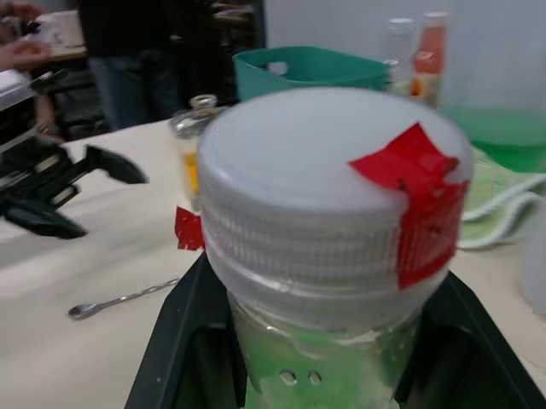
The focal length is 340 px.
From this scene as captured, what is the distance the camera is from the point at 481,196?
1.221ft

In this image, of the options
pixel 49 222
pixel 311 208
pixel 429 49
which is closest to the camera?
pixel 311 208

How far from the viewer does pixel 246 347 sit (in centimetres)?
6.3

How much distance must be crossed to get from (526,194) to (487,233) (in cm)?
7.5

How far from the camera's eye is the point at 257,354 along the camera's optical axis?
62 millimetres

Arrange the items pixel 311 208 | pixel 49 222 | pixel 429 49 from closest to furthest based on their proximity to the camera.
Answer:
pixel 311 208 < pixel 49 222 < pixel 429 49

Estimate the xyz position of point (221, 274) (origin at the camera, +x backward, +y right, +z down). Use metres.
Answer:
(-0.059, -0.009, 0.013)

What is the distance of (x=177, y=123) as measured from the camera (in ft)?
1.30

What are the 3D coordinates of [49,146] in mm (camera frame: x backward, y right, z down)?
(-291, -199, -49)

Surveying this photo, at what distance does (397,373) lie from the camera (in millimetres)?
64

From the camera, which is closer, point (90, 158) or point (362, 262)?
point (362, 262)

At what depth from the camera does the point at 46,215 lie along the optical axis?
273 millimetres

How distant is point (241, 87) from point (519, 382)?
56.8cm

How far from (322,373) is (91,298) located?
13.34 inches

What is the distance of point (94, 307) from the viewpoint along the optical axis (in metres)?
0.32

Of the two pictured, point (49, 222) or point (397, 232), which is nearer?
point (397, 232)

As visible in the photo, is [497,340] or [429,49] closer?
[497,340]

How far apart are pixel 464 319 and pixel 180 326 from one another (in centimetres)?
5.2

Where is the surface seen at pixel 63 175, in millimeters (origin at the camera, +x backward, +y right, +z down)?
(-305, -195, -24)

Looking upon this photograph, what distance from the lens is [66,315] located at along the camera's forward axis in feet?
1.03

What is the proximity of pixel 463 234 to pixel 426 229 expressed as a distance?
1.231 feet

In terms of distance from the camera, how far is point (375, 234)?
50mm

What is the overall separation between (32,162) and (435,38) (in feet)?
1.94
